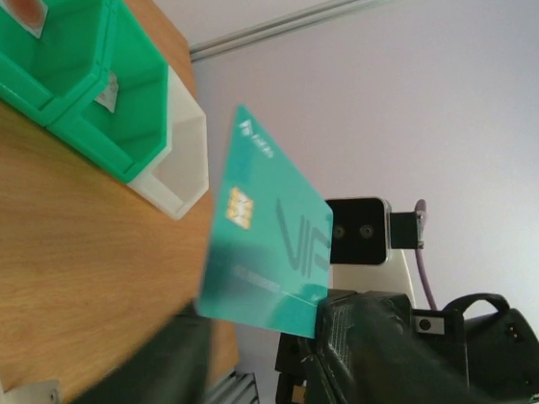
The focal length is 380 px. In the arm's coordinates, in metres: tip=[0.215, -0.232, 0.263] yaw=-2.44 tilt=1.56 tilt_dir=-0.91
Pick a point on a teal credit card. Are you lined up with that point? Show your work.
Teal credit card: at (266, 275)
Going straight down, the gripper lands at: (249, 325)
Offset right in the picture ≈ -0.003 m
Offset up in the picture ≈ 0.014 m
Picture right, in the arm's axes = (cos(yaw), sin(yaw)) = (cos(-2.44), sin(-2.44)) = (-0.764, -0.645)
Picture up, in the arm's axes = (-sin(yaw), cos(yaw)) = (0.645, -0.764)
Move = offset right × picture right + offset up × picture up = -0.003 × (-0.764, -0.645) + 0.014 × (0.645, -0.764) = (0.011, -0.009) m
New position = tip + move = (0.215, -0.232) + (0.011, -0.009) = (0.226, -0.241) m
Length of the move = √(0.011² + (-0.009)²) = 0.014 m
Lined up (within 0.02 m)? 0.014 < 0.02, so yes
